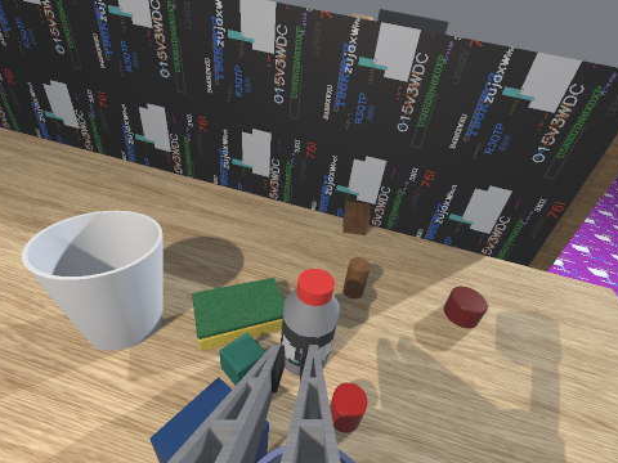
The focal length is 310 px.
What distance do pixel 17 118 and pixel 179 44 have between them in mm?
624

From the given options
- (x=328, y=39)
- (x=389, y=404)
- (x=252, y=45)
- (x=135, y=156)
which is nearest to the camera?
(x=389, y=404)

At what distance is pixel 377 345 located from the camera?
321 millimetres

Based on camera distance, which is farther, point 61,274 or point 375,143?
point 375,143

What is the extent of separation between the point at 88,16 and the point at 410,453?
100.6cm

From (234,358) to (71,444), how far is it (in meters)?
0.118

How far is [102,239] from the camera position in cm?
30.3

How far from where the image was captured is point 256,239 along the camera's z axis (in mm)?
449

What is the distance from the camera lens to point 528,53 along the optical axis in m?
0.512

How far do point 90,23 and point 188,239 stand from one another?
0.663 meters

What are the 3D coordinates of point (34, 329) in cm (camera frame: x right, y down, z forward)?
(-24.8, 9.0, 30.6)

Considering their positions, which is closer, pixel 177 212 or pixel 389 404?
pixel 389 404

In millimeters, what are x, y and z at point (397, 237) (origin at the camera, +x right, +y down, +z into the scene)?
(145, 10, 492)

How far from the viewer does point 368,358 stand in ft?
1.010

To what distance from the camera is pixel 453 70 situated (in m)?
0.561

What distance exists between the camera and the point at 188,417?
20.7 cm

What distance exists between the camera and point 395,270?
1.389ft
